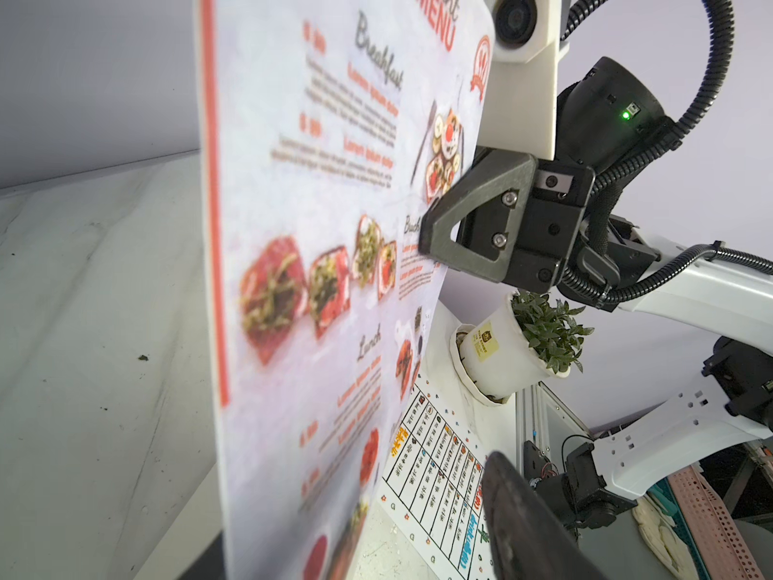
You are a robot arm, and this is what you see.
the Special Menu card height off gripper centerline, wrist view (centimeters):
up 6
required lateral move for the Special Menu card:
left
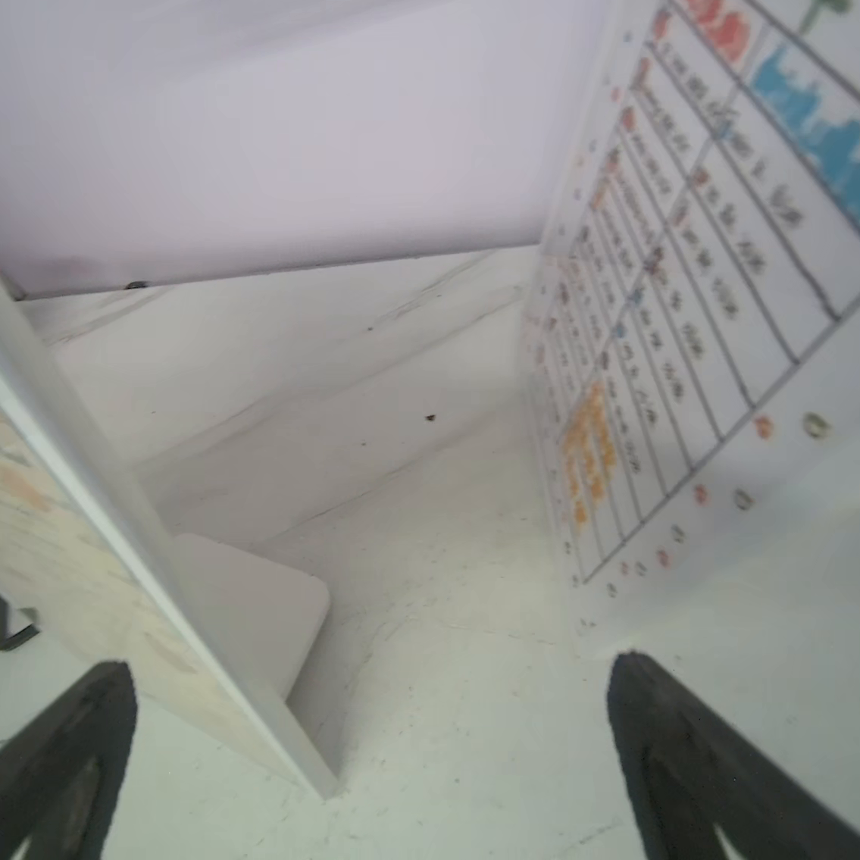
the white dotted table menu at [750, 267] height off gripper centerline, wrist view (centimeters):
up 5
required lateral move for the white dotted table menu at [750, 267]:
right
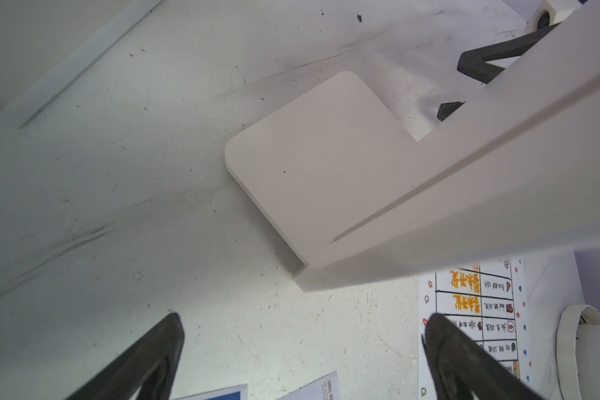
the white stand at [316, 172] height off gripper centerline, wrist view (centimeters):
up 1
